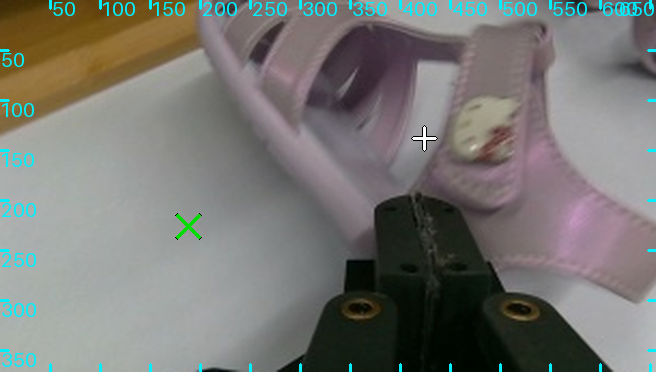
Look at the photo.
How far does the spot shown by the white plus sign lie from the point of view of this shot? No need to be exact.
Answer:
It's 20 cm away.
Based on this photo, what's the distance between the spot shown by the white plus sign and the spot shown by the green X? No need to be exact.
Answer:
Close to 10 cm.
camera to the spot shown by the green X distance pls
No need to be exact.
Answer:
Close to 18 cm.
